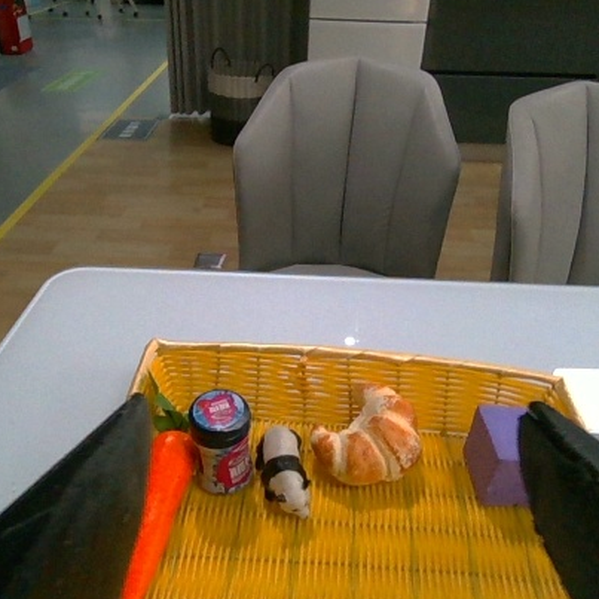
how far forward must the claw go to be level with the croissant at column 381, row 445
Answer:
276mm along the approach axis.
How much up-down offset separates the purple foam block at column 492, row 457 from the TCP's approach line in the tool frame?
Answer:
Looks like 270mm down.
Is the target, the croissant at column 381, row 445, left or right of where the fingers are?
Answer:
Pretty sure it's right.
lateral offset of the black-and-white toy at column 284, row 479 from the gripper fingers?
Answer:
I'd say 1mm to the left.
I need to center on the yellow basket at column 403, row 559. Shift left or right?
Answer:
Looks like right.
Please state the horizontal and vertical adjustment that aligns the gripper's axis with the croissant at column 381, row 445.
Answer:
The alignment correction needed for the croissant at column 381, row 445 in gripper coordinates is 77mm to the right and 276mm down.
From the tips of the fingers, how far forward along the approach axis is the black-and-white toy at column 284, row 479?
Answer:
246mm or so.
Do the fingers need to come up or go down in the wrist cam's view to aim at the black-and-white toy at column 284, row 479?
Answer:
Down, toward the black-and-white toy at column 284, row 479.
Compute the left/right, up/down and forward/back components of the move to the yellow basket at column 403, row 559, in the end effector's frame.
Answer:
It's 88mm to the right, 324mm down and 206mm forward.
